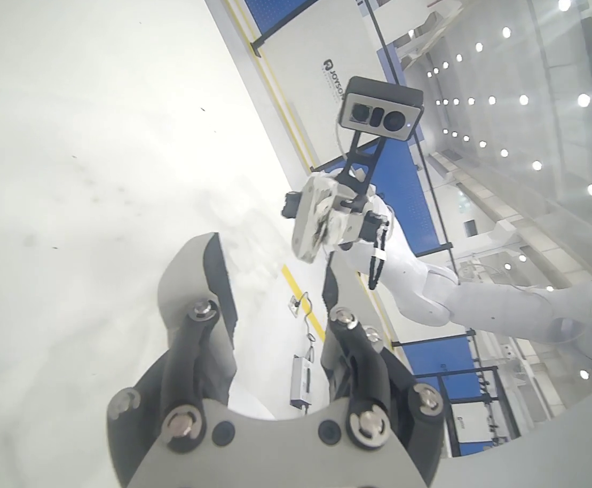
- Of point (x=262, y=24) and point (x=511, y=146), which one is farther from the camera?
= point (x=511, y=146)
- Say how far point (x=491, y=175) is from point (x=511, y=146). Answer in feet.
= 3.2
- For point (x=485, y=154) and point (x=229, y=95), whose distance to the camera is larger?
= point (x=485, y=154)
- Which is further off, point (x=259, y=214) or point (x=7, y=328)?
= point (x=259, y=214)
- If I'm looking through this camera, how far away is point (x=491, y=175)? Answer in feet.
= 22.4
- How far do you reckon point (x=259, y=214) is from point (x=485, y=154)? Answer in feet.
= 27.9
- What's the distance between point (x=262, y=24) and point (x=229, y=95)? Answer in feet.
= 9.0
